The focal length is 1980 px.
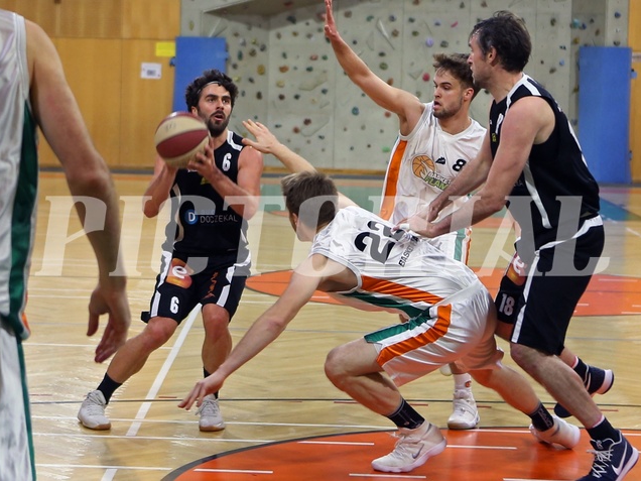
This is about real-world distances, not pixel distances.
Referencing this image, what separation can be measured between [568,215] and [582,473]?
1123mm

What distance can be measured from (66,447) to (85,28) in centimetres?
3229

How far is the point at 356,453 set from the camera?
29.7 feet

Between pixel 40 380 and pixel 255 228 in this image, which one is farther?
pixel 255 228

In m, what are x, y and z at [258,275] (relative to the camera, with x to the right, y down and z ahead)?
(-0.59, 0.34, 18.94)

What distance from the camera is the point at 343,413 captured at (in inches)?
405

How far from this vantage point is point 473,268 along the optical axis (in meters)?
19.8

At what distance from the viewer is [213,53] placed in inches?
1571

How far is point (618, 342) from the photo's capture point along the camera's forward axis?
13.6 metres

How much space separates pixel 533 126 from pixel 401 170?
3256 mm

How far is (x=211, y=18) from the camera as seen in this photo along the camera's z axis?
132 feet

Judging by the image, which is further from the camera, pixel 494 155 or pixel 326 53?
pixel 326 53

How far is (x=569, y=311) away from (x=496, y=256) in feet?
44.4

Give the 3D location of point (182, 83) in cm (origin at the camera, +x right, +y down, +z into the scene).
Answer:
(-277, -317, 3982)

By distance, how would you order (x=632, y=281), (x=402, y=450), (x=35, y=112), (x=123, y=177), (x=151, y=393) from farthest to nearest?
(x=123, y=177) → (x=632, y=281) → (x=151, y=393) → (x=402, y=450) → (x=35, y=112)

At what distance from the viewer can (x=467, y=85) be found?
1106 cm

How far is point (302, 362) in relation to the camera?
12.4 metres

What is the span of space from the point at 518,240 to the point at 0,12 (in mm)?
5231

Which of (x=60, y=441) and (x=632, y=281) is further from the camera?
(x=632, y=281)

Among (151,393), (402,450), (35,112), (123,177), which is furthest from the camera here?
(123,177)

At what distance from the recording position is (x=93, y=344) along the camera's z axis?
13.0 meters

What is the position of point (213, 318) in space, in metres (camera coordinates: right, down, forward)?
(-0.54, 0.39, 9.98)

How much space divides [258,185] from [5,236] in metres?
6.15
